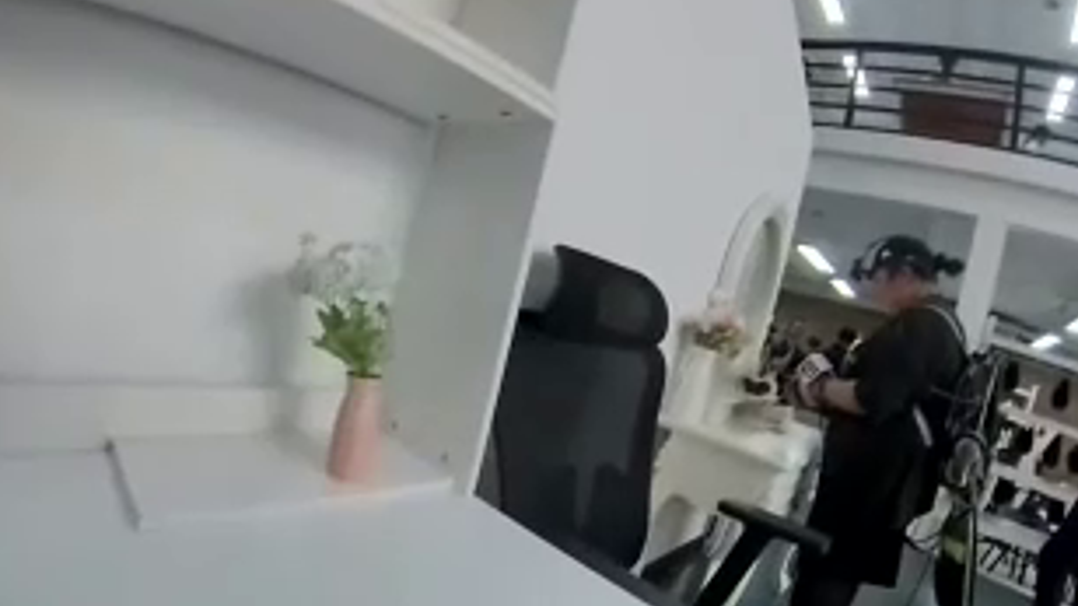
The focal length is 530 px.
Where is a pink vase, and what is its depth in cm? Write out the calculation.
Pixel: (351, 457)
Opposite edges: (353, 376), (353, 485)
Apparent size = 485 − 376 = 109 px
True size ≈ 13.6 cm
Depth = focal length × true size ÷ apparent size = 530 × 13.6 ÷ 109 = 66.1 cm
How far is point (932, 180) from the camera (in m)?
3.145
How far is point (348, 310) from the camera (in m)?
0.576
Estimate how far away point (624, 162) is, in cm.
114.5
